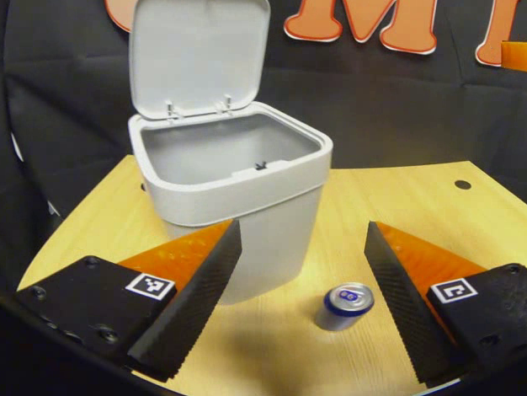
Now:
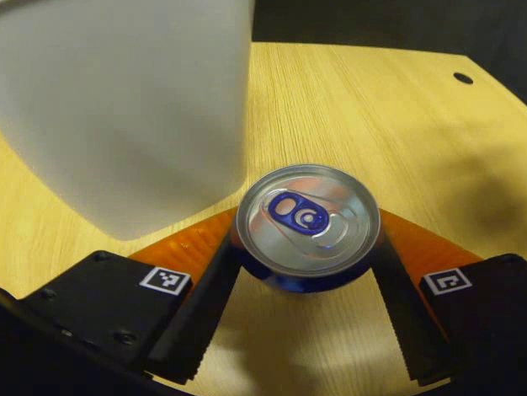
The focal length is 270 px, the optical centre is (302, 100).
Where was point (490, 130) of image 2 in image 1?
[479, 227]
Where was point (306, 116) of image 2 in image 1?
[339, 231]
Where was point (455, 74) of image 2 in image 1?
[456, 182]
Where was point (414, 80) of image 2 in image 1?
[421, 194]
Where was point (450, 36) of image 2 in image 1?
[453, 150]
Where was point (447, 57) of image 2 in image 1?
[451, 166]
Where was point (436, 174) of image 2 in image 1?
hidden
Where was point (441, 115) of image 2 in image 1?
[440, 221]
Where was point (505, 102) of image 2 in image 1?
[498, 199]
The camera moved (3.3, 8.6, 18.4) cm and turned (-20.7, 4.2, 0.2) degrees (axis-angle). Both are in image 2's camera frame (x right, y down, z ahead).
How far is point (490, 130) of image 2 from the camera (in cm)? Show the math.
Match in image 1: (479, 227)
Lens distortion: too large to triangulate
Depth by eye ≈ 43.6 cm
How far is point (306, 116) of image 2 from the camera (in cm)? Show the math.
Match in image 1: (339, 231)
Lens distortion: too large to triangulate
Depth by eye ≈ 41.8 cm
